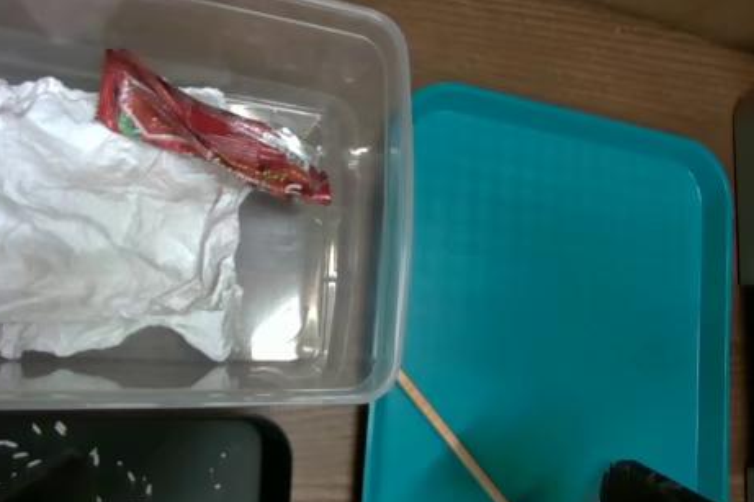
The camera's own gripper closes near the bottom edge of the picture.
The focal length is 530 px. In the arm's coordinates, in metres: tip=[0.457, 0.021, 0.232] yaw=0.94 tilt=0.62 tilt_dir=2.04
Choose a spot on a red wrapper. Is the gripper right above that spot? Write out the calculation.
Red wrapper: at (146, 110)
Going straight down, the gripper lands at: (237, 390)
Error right in the picture ≈ -0.050 m
Error up in the picture ≈ 0.146 m
Picture right, in the arm's axes = (cos(yaw), sin(yaw)) = (cos(0.94), sin(0.94)) = (0.590, 0.808)
Picture up, in the arm's axes = (-sin(yaw), cos(yaw)) = (-0.808, 0.590)
Move = error right × picture right + error up × picture up = -0.050 × (0.590, 0.808) + 0.146 × (-0.808, 0.590) = (-0.147, 0.046) m
Target = tip + move = (0.457, 0.021) + (-0.147, 0.046) = (0.310, 0.067) m
Distance to move = √((-0.147)² + 0.046²) = 0.154 m
Lined up (within 0.02 m)? 0.154 ≥ 0.02, so no
